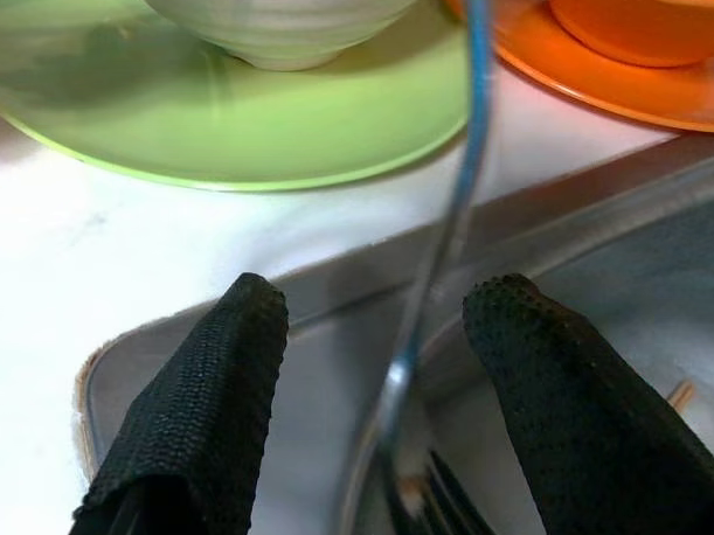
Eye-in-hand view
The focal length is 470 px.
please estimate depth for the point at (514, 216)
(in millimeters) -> 191
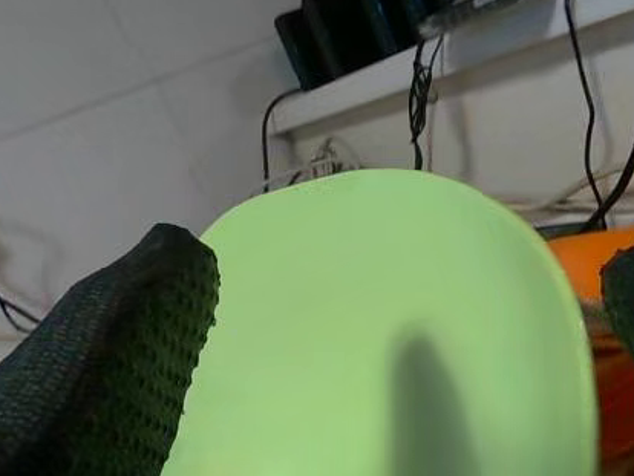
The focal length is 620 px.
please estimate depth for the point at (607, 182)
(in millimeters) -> 479
